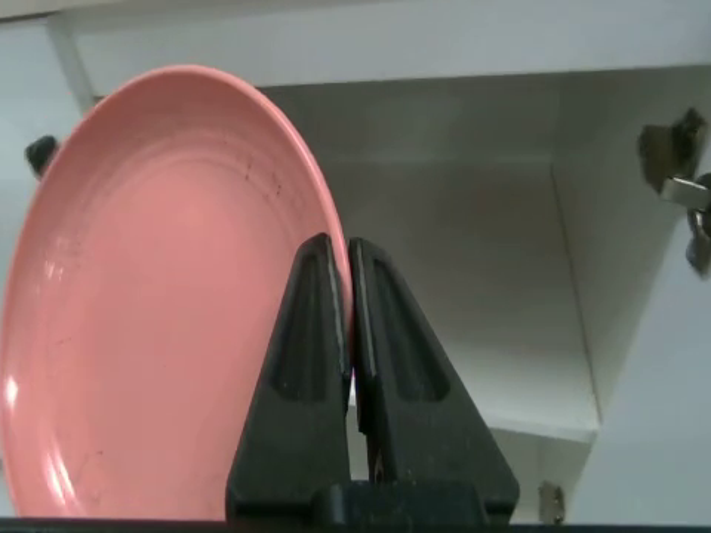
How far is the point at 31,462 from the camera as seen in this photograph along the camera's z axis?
175 millimetres

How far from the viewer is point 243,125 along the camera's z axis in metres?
0.15

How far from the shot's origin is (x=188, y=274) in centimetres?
16.8

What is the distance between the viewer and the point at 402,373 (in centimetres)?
8.9

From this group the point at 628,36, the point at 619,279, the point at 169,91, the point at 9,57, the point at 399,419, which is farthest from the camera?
the point at 619,279

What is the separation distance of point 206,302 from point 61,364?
8.0 cm

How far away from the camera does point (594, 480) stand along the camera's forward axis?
1.402ft

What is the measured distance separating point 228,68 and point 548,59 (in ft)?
0.57

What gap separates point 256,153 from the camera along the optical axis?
0.504ft

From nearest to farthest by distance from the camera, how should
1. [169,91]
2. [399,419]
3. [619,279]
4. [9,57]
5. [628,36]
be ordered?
[399,419], [169,91], [628,36], [9,57], [619,279]

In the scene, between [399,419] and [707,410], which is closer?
[399,419]

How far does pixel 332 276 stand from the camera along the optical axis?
112 mm

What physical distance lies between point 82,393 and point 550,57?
0.26m

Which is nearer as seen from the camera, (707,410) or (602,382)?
(707,410)

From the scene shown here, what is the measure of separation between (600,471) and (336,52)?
1.251 feet

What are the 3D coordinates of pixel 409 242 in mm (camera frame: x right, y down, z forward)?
(74, -35, 709)

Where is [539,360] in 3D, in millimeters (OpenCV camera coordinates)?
(184, 95, 515)

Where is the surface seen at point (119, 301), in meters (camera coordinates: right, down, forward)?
(-0.093, 0.014, 0.182)

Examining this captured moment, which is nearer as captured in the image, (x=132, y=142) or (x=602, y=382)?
(x=132, y=142)

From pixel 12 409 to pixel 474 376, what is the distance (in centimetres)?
41.3

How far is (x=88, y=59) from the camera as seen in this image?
0.979ft

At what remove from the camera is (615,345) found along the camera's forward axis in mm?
389

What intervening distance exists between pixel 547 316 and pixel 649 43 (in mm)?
374
